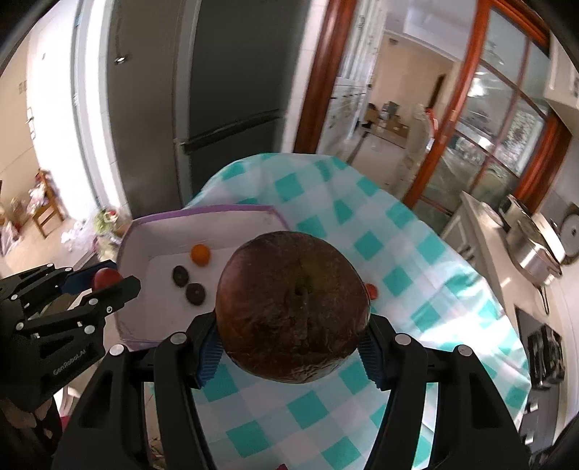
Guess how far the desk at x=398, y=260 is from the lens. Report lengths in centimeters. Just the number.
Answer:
47.7
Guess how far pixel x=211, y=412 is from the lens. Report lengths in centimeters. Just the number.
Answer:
26.3
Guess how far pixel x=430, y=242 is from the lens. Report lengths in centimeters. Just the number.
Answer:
44.4
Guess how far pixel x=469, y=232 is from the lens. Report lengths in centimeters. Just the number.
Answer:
80.6
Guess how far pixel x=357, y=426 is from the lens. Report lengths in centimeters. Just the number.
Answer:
28.0
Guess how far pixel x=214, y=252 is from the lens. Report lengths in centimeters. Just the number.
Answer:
48.5
